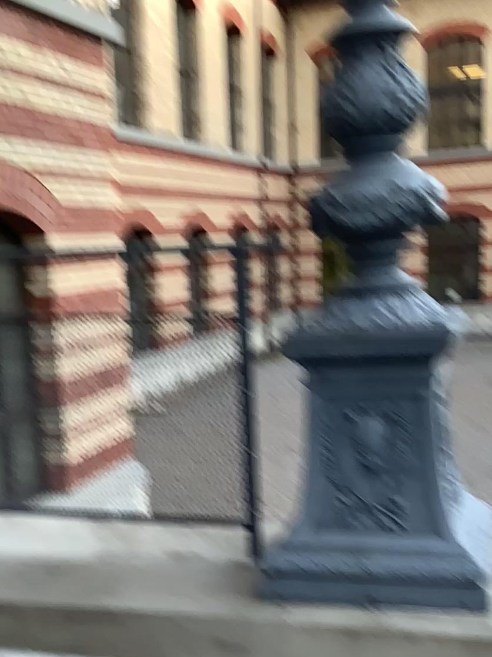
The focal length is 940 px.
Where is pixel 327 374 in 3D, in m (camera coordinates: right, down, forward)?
(0.23, 0.13, 2.60)

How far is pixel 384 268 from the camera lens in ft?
8.48

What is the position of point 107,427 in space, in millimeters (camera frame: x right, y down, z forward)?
(-457, 323, 3054)

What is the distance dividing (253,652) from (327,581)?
0.28 meters

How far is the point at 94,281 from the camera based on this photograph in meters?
2.99

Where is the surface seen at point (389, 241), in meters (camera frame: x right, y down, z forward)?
(0.39, -0.23, 2.57)

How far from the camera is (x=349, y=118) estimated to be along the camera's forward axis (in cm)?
256

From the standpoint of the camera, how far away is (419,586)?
245 cm

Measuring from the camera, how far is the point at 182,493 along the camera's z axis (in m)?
3.02

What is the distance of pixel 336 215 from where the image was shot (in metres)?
2.54

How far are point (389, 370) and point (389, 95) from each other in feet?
2.38

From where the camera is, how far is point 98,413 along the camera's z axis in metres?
3.05

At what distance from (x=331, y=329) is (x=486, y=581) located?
2.57 ft

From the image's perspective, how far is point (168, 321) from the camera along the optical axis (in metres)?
2.92

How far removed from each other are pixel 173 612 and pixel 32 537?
31.4 inches

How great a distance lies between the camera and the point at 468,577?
2.44m
